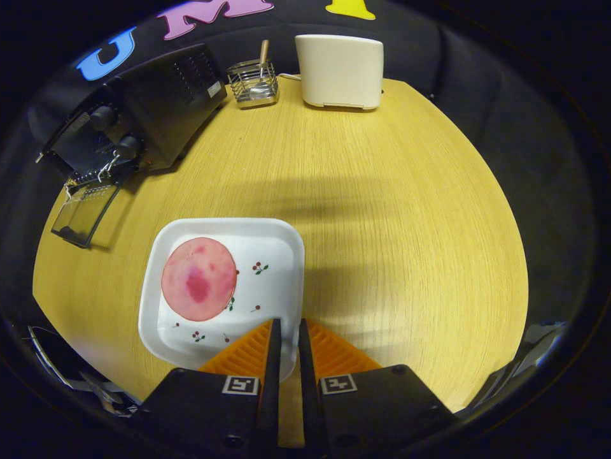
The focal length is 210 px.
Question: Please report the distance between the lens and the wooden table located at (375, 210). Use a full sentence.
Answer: The wooden table located at (375, 210) sits 7.7in from the camera.

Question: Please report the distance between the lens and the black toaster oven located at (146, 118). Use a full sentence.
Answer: The black toaster oven located at (146, 118) sits 6.2in from the camera.

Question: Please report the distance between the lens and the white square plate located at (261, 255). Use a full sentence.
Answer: The white square plate located at (261, 255) sits 7.2in from the camera.

